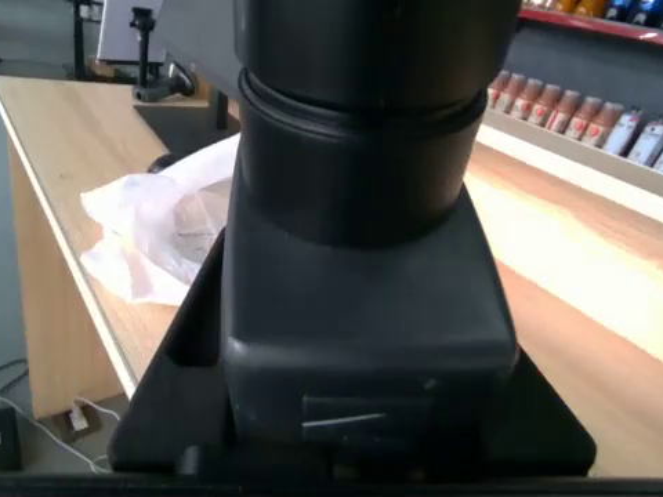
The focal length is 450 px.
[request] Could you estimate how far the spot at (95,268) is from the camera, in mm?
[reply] The spot at (95,268) is at a depth of 359 millimeters.
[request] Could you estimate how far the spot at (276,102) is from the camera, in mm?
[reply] The spot at (276,102) is at a depth of 61 millimeters.
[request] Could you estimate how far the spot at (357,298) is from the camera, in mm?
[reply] The spot at (357,298) is at a depth of 65 millimeters.
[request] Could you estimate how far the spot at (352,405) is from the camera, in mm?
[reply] The spot at (352,405) is at a depth of 64 millimeters.
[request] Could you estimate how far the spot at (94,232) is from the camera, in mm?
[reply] The spot at (94,232) is at a depth of 472 millimeters.
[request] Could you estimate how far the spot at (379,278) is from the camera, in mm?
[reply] The spot at (379,278) is at a depth of 68 millimeters.
